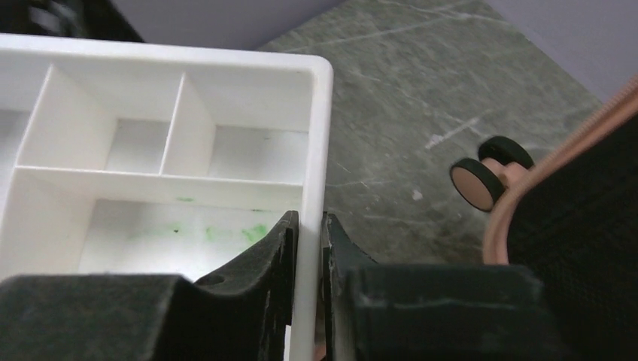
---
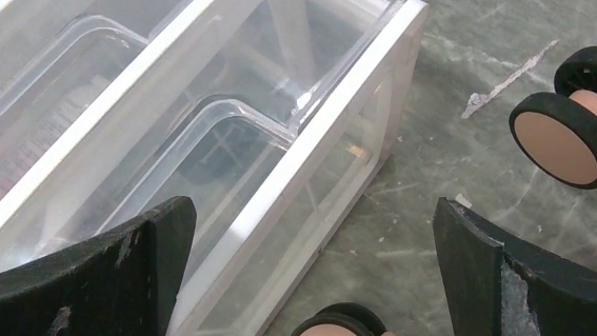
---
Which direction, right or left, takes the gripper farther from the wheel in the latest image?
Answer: Left.
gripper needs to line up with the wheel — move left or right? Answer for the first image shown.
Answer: Right.
